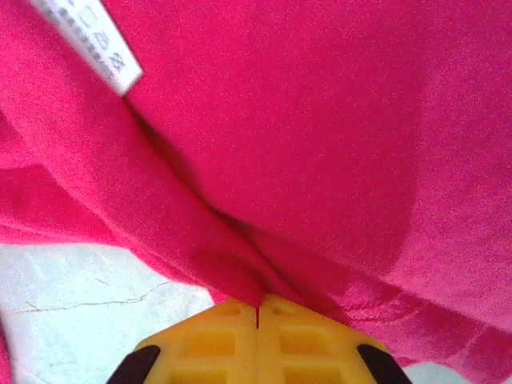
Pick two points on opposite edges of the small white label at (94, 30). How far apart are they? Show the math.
True size ≈ 1.3 cm
Opposite edges: (75, 49), (110, 16)
Size in pixels = √((110 − 75)² + (49 − 16)²) = 48 px
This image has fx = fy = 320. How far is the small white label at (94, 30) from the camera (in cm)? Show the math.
Depth = focal length × true size ÷ size in pixels = 320 × 1.3 ÷ 48 = 8.7 cm
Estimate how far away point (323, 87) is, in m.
0.076
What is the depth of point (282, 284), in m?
0.091
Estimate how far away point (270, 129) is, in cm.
8.2
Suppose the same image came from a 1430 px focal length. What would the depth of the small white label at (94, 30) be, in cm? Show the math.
Depth = focal length × true size ÷ size in pixels = 1430 × 1.3 ÷ 48 = 38.7 cm
